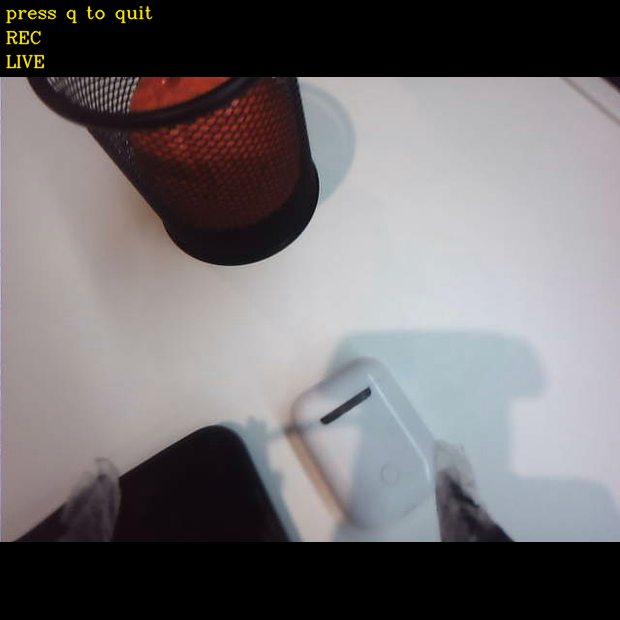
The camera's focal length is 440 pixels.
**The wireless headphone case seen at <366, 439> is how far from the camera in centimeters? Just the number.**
16.6

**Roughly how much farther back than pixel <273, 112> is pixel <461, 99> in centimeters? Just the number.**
8.9

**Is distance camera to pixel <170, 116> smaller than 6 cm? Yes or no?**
no

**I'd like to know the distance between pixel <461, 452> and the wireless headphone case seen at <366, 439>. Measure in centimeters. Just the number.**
4.3

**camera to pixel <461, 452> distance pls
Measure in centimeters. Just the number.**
17.9

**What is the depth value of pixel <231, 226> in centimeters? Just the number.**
19.7

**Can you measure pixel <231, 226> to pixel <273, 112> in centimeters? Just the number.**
5.6

